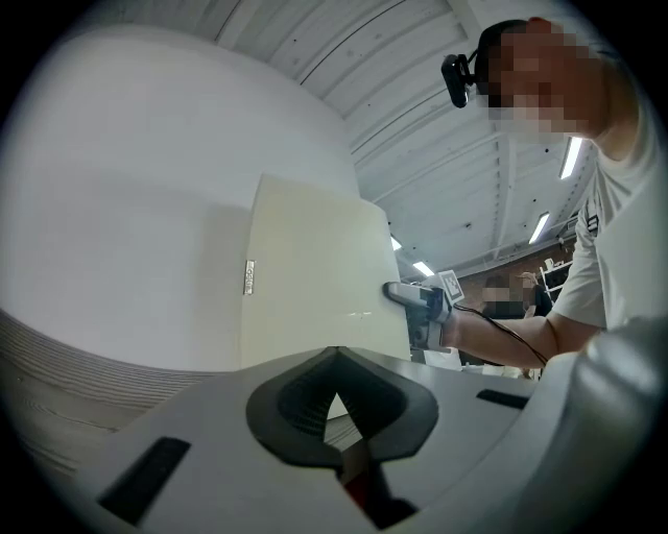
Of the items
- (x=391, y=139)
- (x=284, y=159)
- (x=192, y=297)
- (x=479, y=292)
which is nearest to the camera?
(x=192, y=297)

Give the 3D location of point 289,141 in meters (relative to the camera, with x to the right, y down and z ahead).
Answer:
(-0.146, -0.405, 0.422)

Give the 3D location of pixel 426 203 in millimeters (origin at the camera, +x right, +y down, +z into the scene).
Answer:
(1269, -861, 1922)

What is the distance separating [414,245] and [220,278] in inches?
132.72

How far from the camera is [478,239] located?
271.2cm

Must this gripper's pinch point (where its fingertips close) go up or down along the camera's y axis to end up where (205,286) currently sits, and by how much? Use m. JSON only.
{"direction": "up", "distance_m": 0.025}

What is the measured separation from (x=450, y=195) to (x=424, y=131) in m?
1.044

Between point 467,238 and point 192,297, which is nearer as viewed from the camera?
point 192,297

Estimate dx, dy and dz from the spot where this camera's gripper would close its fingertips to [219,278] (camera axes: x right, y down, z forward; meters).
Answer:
(-0.175, -0.034, 0.090)

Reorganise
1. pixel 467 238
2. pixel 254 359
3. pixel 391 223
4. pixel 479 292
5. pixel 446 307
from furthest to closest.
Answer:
pixel 479 292
pixel 467 238
pixel 391 223
pixel 446 307
pixel 254 359

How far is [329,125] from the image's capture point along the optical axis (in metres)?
0.730

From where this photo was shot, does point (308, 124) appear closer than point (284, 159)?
No

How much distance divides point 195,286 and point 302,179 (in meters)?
0.368

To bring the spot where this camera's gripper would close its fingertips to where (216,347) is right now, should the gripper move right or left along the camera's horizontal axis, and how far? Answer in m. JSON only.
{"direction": "left", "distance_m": 0.165}

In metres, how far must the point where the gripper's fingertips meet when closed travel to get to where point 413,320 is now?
0.217

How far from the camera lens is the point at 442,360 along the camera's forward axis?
1.311 meters

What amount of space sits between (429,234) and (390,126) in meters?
2.101

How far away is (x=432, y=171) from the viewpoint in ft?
4.730

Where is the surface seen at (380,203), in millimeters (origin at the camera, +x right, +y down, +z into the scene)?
(605, -822, 1961)

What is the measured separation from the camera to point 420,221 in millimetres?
2299

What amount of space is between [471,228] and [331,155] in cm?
318.5

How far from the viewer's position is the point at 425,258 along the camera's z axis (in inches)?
139.35

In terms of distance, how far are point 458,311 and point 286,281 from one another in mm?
343

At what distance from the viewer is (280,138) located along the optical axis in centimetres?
39.4

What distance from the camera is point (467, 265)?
3855 mm

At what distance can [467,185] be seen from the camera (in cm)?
153.8

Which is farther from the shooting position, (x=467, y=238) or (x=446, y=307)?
(x=467, y=238)
